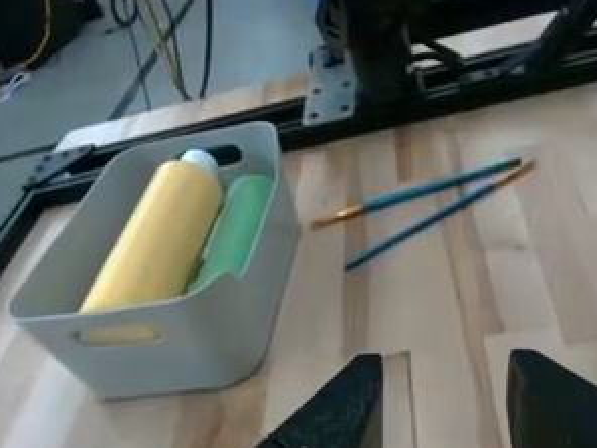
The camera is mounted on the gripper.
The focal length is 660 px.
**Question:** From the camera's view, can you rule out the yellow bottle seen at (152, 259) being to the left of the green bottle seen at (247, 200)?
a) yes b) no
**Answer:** b)

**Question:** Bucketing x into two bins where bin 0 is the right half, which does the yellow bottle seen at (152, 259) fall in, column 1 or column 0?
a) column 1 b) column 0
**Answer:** a)

